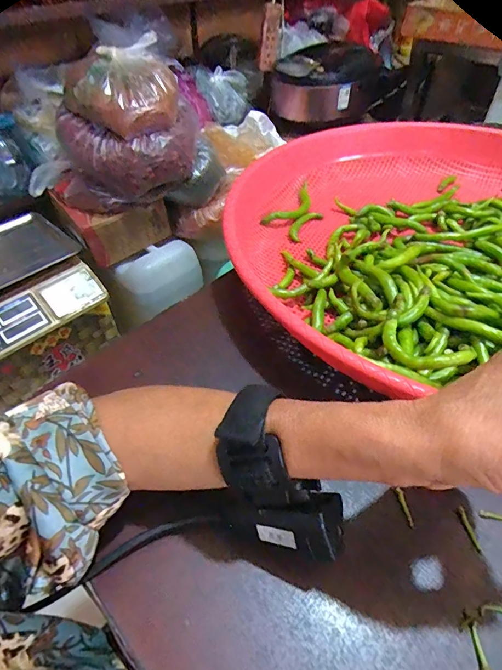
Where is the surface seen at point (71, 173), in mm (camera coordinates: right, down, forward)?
(-435, -392, 955)

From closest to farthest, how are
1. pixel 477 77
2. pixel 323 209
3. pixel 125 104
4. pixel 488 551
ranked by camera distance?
pixel 488 551, pixel 323 209, pixel 125 104, pixel 477 77

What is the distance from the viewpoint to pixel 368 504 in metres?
0.28

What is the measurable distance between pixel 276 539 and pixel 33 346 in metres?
0.78

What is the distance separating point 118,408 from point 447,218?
460mm

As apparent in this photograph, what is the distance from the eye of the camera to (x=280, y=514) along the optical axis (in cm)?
22.7

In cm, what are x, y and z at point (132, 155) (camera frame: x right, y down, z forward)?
(-25.7, -38.9, 85.6)

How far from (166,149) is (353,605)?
2.899 ft

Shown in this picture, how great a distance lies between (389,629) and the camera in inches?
9.09

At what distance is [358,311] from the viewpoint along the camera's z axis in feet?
1.14

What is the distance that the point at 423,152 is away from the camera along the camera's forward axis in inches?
23.67

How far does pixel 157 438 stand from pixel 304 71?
1323 millimetres

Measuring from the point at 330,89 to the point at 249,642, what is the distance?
1.31 metres

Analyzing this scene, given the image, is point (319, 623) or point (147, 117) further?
point (147, 117)

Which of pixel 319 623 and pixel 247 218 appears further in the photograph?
pixel 247 218

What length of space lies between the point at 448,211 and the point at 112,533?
20.02 inches

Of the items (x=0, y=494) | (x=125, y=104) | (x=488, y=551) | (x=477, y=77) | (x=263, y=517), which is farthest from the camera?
(x=477, y=77)

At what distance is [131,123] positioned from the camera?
2.703 ft

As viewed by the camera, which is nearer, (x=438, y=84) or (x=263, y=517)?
(x=263, y=517)

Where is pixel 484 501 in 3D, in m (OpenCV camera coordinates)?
(0.165, 0.117, 0.277)

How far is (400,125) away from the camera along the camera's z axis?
1.988 ft

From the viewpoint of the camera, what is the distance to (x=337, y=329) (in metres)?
0.36

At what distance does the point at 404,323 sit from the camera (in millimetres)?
329
